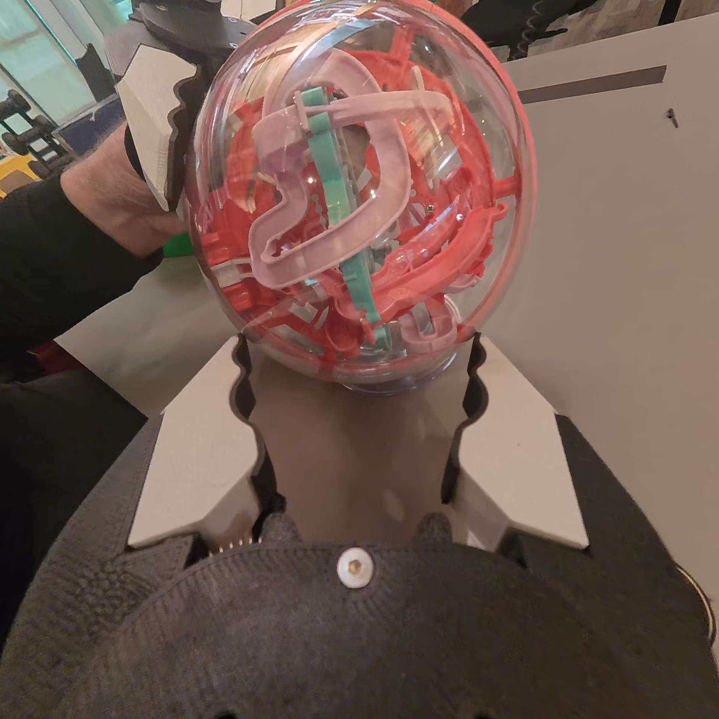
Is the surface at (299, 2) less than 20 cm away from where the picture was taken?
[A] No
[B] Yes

[B] Yes

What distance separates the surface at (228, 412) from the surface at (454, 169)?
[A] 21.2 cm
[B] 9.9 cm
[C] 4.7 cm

[B] 9.9 cm

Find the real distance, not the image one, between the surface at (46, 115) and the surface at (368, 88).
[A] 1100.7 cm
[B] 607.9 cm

[B] 607.9 cm

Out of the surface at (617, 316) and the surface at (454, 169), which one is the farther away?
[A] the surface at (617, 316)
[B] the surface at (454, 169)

[A] the surface at (617, 316)

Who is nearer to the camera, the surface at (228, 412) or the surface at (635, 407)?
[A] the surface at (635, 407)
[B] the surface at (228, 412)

[B] the surface at (228, 412)

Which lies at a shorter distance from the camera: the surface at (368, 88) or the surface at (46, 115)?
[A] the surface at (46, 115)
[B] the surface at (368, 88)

[B] the surface at (368, 88)

